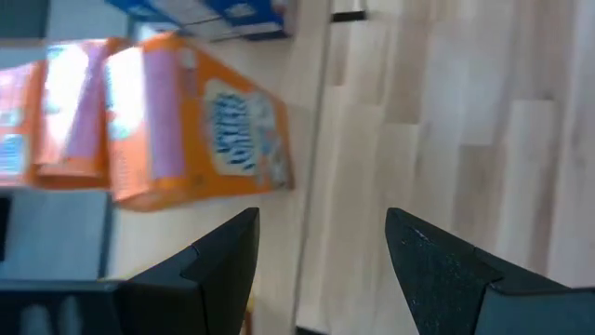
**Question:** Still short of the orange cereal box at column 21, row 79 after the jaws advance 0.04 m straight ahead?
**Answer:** yep

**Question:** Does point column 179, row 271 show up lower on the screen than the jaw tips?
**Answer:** yep

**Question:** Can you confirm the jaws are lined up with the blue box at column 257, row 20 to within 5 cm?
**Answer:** nope

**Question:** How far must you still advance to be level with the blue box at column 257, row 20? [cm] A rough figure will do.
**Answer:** roughly 14 cm

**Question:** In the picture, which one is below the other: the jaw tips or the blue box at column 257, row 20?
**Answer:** the jaw tips

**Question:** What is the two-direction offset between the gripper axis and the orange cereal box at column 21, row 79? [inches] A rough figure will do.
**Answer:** left: 6 in, up: 2 in

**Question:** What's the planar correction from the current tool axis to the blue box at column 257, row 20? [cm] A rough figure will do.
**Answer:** left: 4 cm, up: 8 cm

